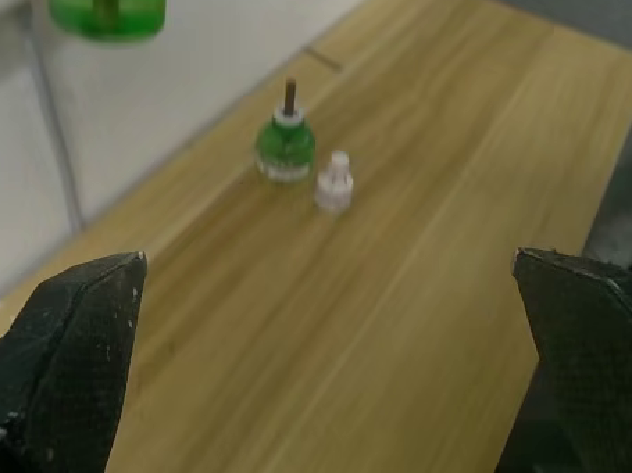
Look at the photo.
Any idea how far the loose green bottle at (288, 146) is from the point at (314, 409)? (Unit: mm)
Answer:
Straight line: 193 mm.
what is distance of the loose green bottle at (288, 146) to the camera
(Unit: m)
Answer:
The depth is 0.414 m.
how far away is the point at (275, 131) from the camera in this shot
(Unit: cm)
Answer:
The camera is 40.9 cm from the point at (275, 131).
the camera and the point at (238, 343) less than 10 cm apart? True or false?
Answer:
False.
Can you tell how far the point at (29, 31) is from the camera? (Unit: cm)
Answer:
26.2 cm, roughly.
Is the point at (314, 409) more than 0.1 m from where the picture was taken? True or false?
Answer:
True.
